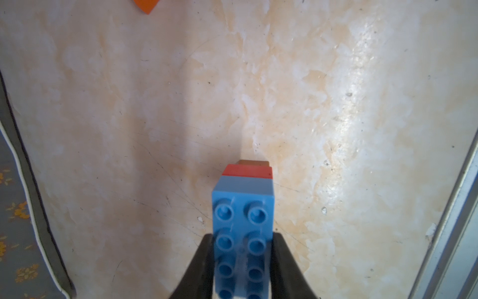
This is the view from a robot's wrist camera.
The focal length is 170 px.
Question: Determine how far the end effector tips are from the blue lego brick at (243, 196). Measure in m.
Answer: 0.030

